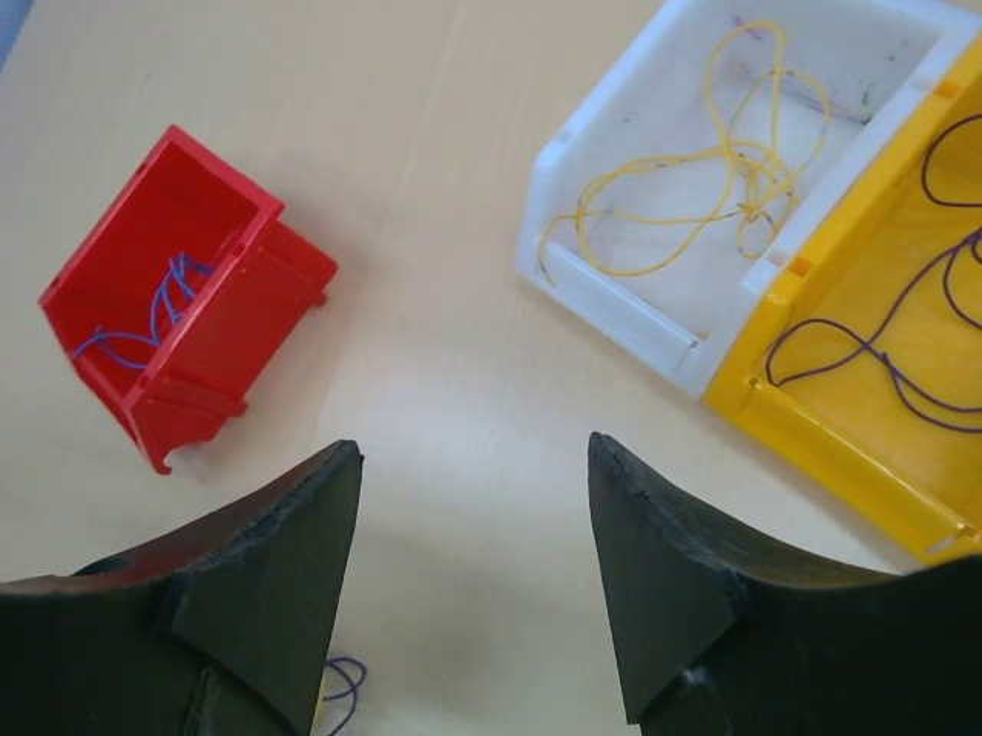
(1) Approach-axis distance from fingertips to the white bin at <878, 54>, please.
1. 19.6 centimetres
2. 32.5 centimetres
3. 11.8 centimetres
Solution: 1. 19.6 centimetres
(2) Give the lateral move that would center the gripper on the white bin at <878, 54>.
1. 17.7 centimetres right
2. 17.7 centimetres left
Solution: 1. 17.7 centimetres right
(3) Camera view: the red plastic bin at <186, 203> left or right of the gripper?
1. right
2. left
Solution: 2. left
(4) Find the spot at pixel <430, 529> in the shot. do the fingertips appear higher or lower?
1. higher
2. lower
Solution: 1. higher
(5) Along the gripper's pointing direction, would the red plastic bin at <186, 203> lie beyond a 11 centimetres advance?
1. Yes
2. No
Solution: 1. Yes
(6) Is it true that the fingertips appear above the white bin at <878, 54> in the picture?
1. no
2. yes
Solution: 1. no
